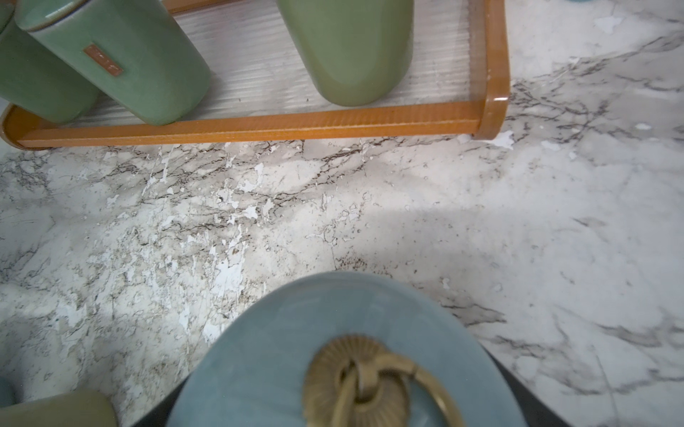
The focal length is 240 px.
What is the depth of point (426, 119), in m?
0.145
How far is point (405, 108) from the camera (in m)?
0.155
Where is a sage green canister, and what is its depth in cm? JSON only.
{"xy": [352, 37], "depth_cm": 12.3}
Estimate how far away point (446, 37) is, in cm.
19.0
